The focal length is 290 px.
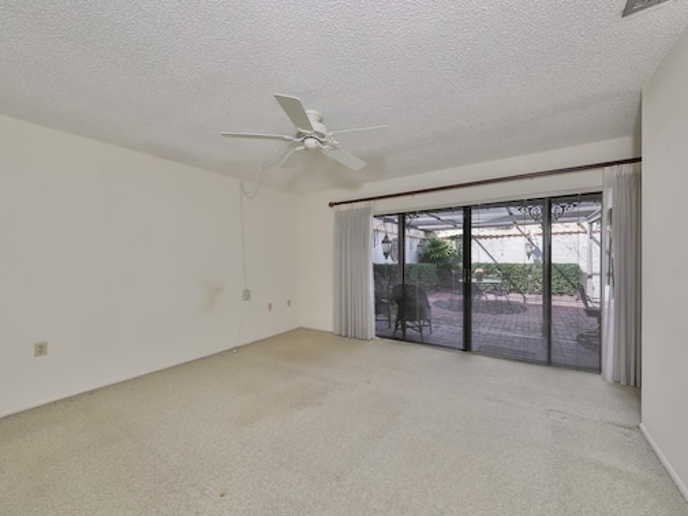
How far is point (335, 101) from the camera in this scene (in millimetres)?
2067

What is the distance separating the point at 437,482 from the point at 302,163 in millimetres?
3058

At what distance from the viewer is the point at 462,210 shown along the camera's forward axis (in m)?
3.54

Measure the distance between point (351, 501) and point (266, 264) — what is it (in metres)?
3.40

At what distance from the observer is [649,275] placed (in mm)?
1697

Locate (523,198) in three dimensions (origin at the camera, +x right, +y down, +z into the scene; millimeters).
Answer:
(2008, -658, 3106)

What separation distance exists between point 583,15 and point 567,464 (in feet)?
7.70

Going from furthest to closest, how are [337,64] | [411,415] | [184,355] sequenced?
[184,355], [411,415], [337,64]

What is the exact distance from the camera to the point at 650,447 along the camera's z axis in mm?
1673

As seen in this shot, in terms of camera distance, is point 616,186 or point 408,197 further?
point 408,197

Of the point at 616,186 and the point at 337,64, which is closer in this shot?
the point at 337,64

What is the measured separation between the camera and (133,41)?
157cm

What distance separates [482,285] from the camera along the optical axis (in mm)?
3428

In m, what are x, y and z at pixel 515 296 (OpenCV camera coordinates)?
(2.00, 0.45, 3.24)

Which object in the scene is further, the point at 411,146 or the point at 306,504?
the point at 411,146

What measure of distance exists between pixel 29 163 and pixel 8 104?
1.49ft

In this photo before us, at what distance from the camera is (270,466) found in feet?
5.56

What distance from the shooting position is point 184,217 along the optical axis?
3462mm

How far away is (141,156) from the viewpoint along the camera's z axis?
10.2 feet

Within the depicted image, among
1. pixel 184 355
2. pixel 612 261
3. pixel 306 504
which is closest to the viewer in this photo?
pixel 306 504

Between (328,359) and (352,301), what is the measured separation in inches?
42.5

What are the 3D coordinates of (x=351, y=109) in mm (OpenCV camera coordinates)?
(74, -1109, 2176)

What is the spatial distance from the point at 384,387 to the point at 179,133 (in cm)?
292
